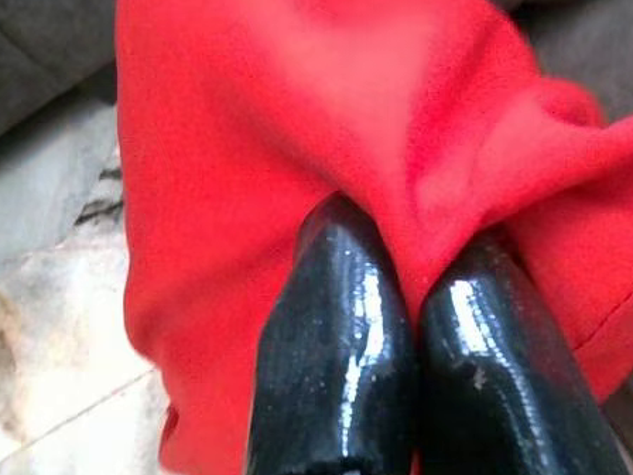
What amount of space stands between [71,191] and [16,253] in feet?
0.389

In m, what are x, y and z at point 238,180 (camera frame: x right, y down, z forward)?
(-0.016, -0.012, 0.118)

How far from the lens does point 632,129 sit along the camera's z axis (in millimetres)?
74

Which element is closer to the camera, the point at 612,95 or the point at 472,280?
the point at 472,280

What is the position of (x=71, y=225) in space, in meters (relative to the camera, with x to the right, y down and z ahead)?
(-0.349, -0.018, 0.828)

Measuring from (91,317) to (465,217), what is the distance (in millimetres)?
757

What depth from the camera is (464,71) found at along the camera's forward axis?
89 millimetres

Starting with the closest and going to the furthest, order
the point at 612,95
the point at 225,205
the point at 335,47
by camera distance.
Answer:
the point at 335,47 < the point at 225,205 < the point at 612,95

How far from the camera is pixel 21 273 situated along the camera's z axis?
828 mm

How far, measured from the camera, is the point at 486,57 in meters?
0.101

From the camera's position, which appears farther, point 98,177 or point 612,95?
point 98,177

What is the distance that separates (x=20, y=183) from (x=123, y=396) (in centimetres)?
42.1

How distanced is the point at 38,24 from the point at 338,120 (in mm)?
791

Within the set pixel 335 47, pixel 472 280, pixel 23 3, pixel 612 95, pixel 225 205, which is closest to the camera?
pixel 472 280

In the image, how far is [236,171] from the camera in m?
0.118

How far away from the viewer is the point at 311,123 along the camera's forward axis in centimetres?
8.6

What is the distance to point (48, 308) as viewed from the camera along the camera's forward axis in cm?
78.3

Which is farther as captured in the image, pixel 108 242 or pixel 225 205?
pixel 108 242

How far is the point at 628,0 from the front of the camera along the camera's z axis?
17.3 centimetres

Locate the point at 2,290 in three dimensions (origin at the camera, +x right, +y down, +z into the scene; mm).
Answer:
(-446, 75, 830)

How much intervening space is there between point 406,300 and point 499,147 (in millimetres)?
27

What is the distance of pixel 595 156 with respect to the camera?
71 mm

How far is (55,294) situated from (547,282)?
810mm
